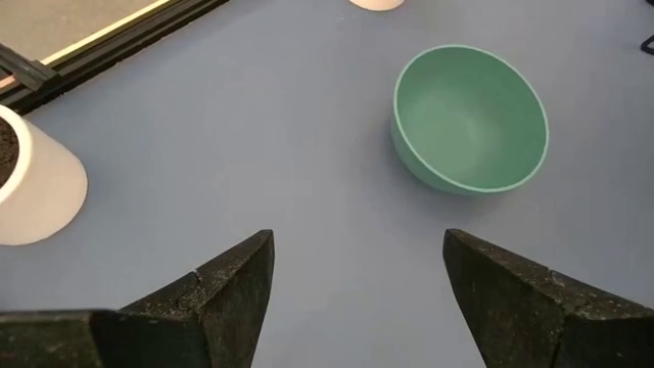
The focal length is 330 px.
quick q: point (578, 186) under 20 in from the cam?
yes

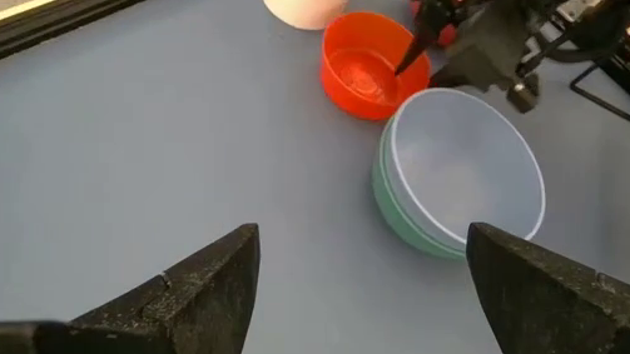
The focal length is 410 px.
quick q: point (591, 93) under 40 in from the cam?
yes

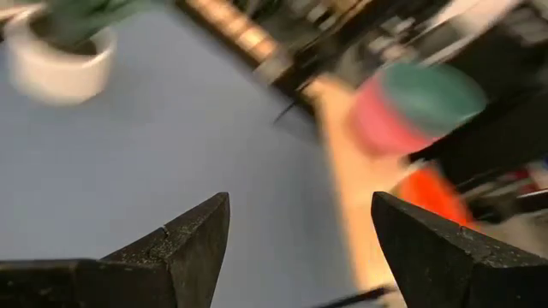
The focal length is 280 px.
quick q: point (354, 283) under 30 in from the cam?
yes

